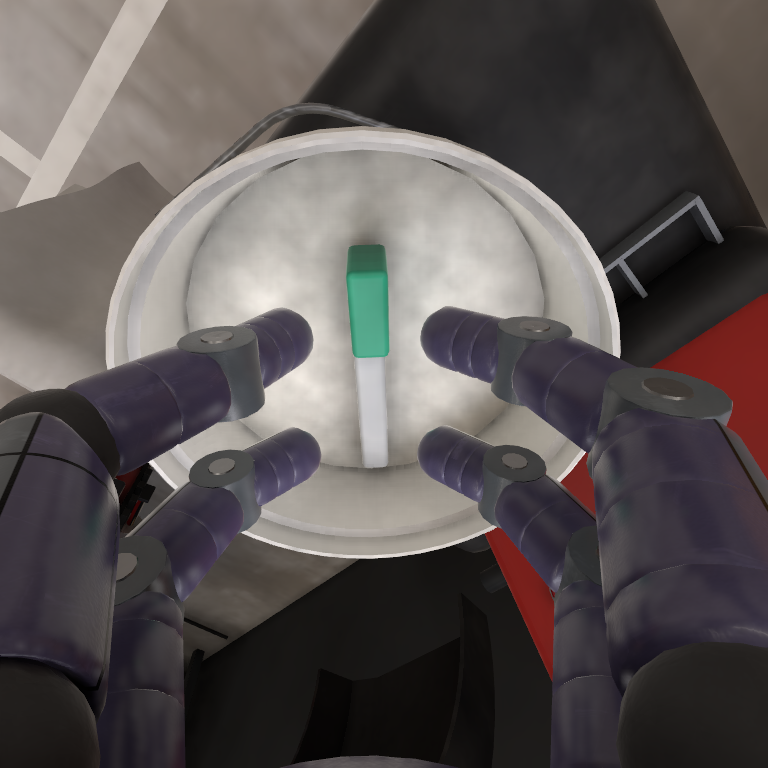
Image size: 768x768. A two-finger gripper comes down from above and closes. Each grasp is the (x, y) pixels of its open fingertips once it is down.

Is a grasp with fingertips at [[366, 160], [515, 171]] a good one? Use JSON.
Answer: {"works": false, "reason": "misses"}

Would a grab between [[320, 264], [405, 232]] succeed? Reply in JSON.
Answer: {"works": true}

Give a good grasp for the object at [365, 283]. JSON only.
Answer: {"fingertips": [[329, 288], [407, 285]]}

